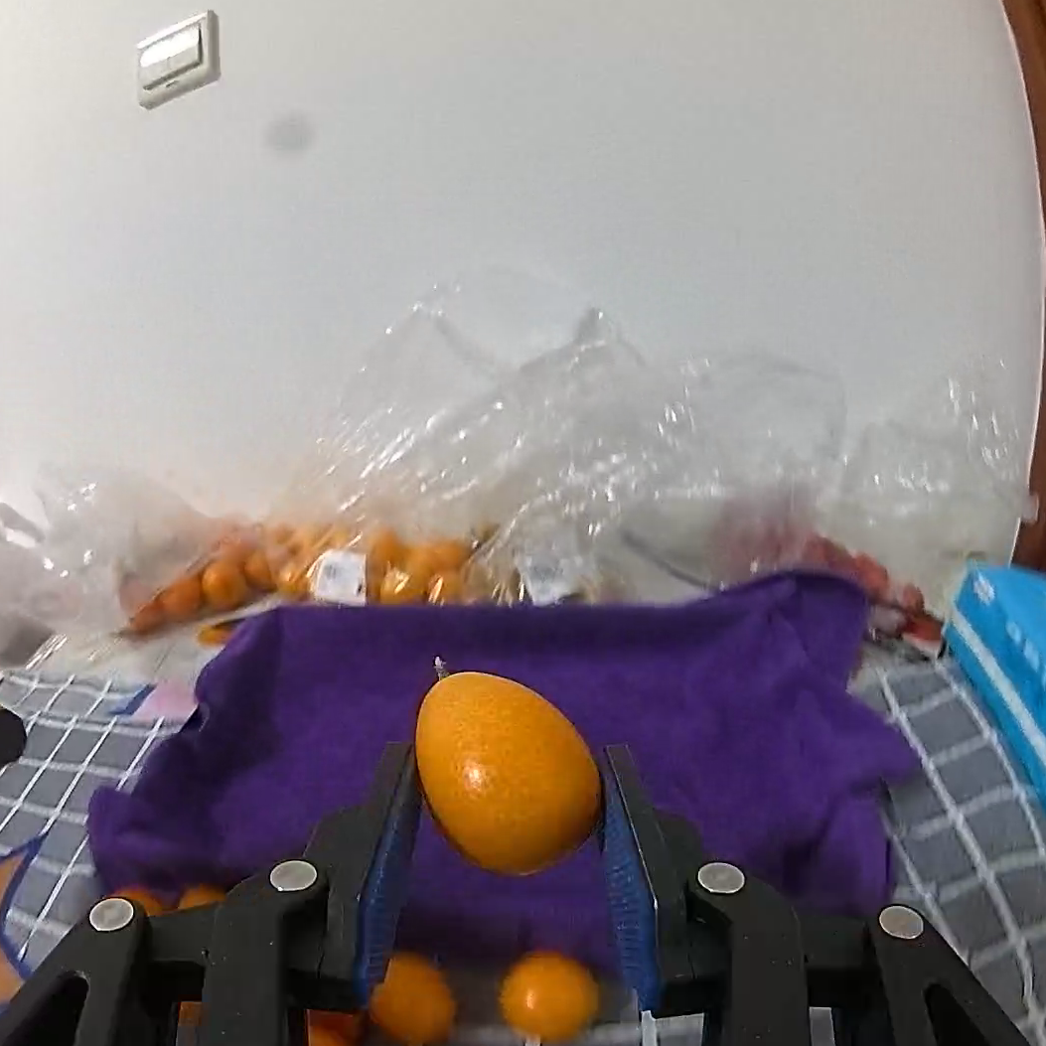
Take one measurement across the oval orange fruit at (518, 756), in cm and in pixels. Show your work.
Actual size ≈ 3.0 cm
Edge pixels: (432, 814), (569, 723)
Size in pixels = √((569 - 432)² + (814 - 723)²) = 164 px
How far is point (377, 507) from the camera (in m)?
0.451
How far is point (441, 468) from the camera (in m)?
0.443
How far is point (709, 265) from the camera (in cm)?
39.9
